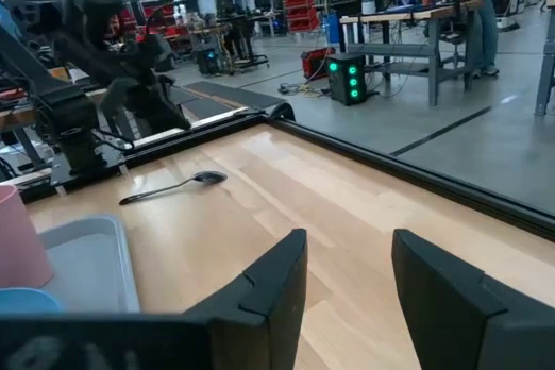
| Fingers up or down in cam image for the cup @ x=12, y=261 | down |
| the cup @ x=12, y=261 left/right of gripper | left |
